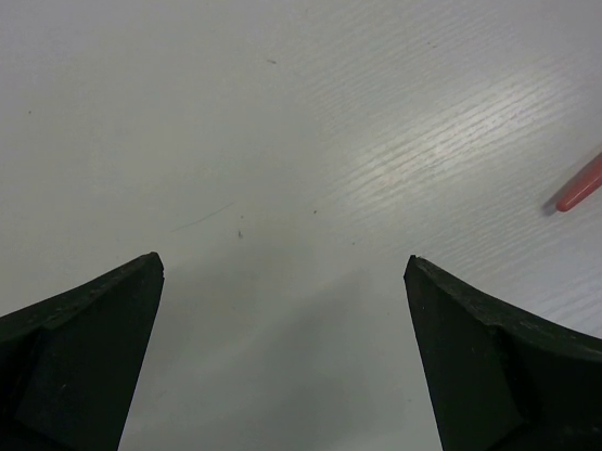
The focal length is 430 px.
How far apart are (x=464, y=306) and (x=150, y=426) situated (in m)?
0.19

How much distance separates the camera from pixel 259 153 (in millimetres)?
224

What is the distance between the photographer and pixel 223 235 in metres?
0.22

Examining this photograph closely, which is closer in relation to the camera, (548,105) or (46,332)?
(46,332)

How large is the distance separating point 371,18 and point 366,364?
0.18 meters

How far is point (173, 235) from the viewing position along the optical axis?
0.23 metres

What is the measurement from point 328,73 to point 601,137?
0.15 m

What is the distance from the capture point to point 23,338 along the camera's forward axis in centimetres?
7.7

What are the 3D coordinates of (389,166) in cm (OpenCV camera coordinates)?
(4.6, -3.1, 22.1)

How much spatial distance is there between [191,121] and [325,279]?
4.32 inches

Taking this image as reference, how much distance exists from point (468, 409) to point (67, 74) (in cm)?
24.5

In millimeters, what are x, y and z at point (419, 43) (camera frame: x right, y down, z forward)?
(63, -97, 222)

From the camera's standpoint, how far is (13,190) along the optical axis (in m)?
0.23

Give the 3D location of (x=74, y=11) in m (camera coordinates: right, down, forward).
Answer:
(-0.125, -0.118, 0.229)

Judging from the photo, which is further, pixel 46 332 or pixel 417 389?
pixel 417 389

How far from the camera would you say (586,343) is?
7.6 cm

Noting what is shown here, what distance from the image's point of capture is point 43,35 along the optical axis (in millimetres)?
229

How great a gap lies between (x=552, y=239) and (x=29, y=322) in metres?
0.23

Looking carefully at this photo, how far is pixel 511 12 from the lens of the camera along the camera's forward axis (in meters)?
0.22

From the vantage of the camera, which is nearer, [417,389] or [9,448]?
[9,448]

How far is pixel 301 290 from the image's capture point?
0.728 ft
